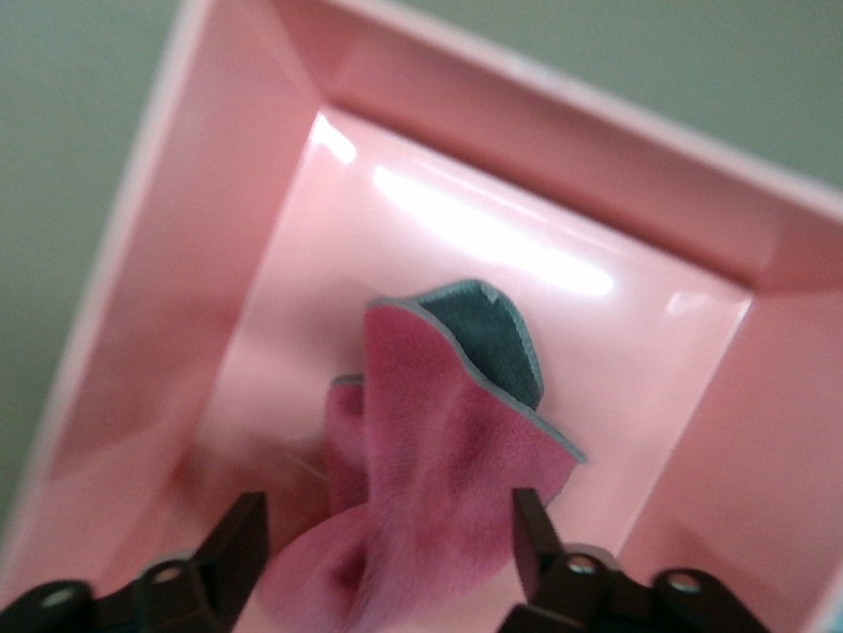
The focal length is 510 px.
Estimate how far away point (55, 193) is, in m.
0.250
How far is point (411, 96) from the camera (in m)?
0.185
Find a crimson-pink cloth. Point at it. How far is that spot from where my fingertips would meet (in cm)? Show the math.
Where the fingertips would meet: at (391, 504), depth: about 16.4 cm
Crimson-pink cloth: at (431, 447), depth: about 21.6 cm
Forward = object depth - fingertip depth = 21.6 - 16.4 = 5.2 cm
Right of the fingertips: about 1.4 cm
Down from the fingertips: about -0.5 cm
Total distance = sqrt(forward^2 + right^2 + down^2) = sqrt(5.2^2 + 1.4^2 + (-0.5)^2) = 5.4 cm
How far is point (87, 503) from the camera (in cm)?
19.3
